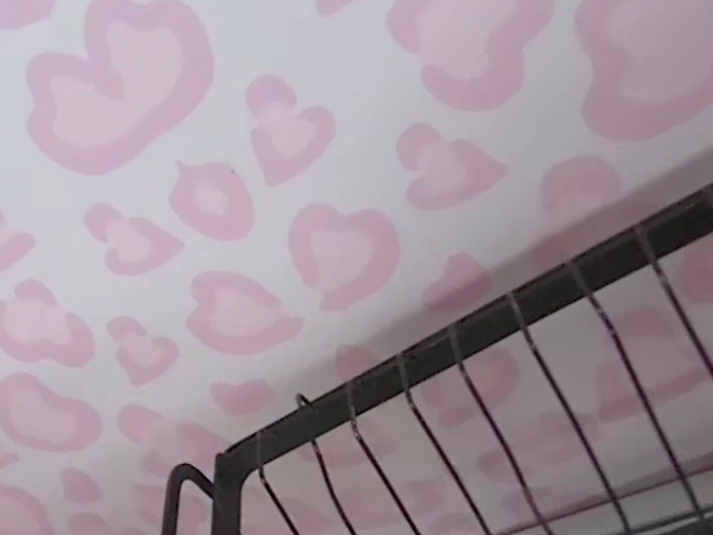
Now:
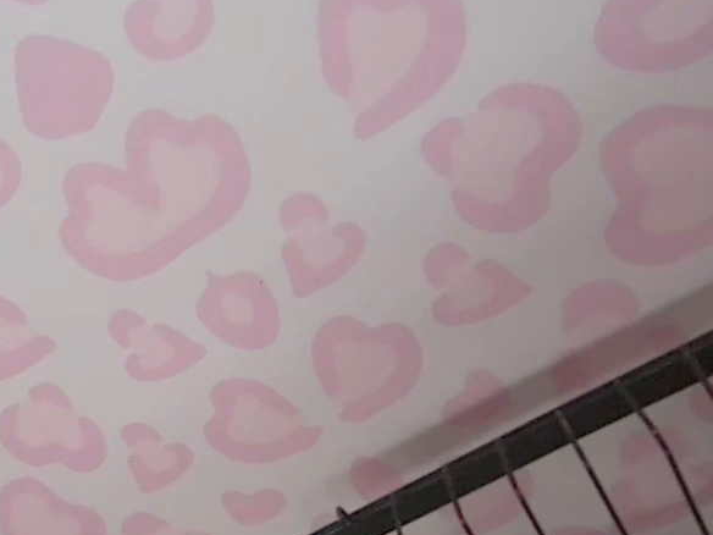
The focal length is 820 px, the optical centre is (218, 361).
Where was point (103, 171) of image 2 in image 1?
[64, 61]
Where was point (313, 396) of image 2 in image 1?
[292, 286]
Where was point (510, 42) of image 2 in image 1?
out of view
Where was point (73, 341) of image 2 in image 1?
[52, 237]
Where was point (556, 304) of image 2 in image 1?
[534, 185]
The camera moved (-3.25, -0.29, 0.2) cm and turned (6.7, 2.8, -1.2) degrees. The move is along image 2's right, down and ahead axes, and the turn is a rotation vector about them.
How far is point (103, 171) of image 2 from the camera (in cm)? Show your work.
Match in image 1: (64, 61)
Lens distortion: small, but non-square pixels can throw off triangulation
Estimated depth: about 37.9 cm
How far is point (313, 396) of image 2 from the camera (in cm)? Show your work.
Match in image 1: (292, 286)
Lens distortion: small
Corrected for the turn = (292, 286) rotated by (-6.7, -2.8, 1.2) degrees = (252, 383)
Disparity in x = 252 - 313 = -61 px
Pixels from centre = 252 - 218 = 34 px
Depth = (focal length * move right - pixels from centre * move ahead) / disparity = (820 * (-3.25) - 34 * 0.2) / (-61) = (-2665 - 6.8) / (-61) = -2671.8 / (-61) = 43.8 cm
